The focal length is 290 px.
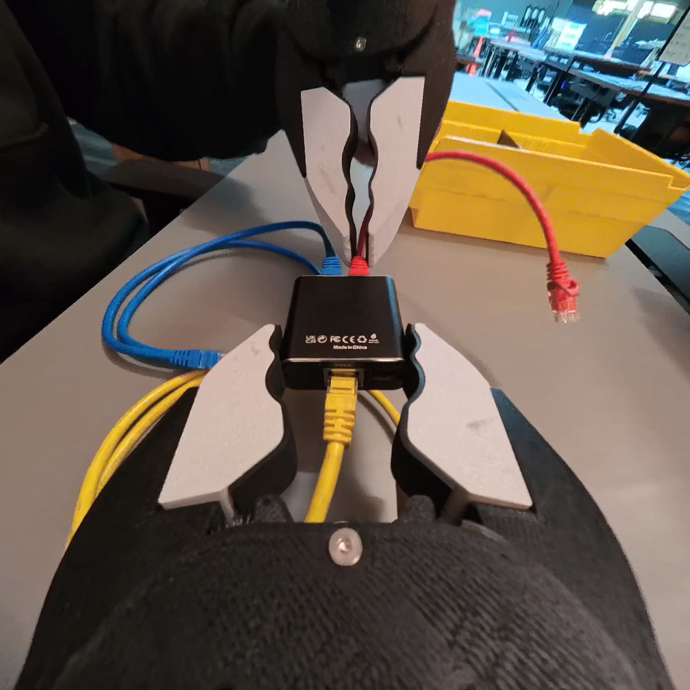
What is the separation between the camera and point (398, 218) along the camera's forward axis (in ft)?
0.541

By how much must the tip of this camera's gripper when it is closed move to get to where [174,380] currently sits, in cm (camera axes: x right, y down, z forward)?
(-10.6, 3.0, 3.6)

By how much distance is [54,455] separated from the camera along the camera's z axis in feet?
0.507

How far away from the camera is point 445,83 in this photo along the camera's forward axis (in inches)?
5.60

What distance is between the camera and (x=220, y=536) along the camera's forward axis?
0.168 ft

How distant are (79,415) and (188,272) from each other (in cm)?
14.2

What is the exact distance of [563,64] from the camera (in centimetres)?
320.8

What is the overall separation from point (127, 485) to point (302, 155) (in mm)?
169

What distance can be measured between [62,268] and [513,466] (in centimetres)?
35.0

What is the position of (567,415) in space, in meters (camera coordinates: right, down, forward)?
(0.166, 0.052, 0.216)

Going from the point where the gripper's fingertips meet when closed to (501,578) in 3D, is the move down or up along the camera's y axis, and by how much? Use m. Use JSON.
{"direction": "down", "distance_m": 0.045}

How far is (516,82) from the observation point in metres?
4.402

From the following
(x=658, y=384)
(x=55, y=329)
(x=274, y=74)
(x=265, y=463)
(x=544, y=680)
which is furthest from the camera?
(x=658, y=384)

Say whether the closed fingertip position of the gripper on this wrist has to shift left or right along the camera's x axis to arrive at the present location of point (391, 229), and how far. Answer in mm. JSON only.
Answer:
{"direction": "right", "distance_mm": 27}

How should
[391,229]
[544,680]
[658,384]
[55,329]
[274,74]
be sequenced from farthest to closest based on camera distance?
[658,384] → [274,74] → [55,329] → [391,229] → [544,680]

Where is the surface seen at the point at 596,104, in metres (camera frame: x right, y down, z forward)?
(2.447, -2.338, 2.813)

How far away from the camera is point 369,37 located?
0.460 feet

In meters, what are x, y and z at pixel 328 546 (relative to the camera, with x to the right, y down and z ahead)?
(-0.003, 0.035, 0.050)

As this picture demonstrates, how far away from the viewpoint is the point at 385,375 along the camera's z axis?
0.390 feet

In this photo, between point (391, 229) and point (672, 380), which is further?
point (672, 380)

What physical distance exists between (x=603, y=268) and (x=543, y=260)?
3.20 inches

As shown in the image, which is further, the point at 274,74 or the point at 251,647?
the point at 274,74

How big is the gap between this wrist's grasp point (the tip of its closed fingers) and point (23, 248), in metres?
0.264

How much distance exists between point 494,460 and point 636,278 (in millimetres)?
459

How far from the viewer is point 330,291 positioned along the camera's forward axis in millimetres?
137
